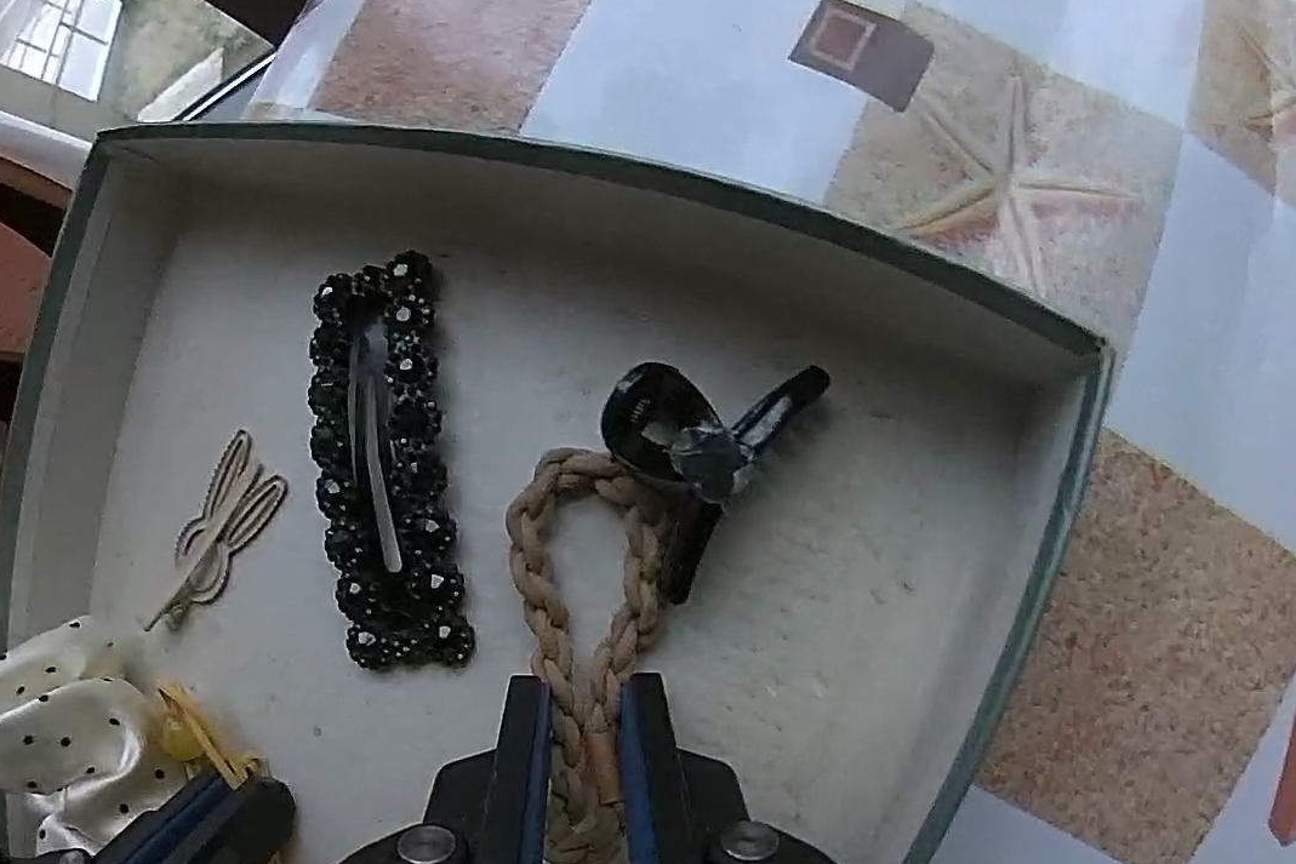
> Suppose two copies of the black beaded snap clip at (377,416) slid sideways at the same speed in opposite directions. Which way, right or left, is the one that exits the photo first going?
left
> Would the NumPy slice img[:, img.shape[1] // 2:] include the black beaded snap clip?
no
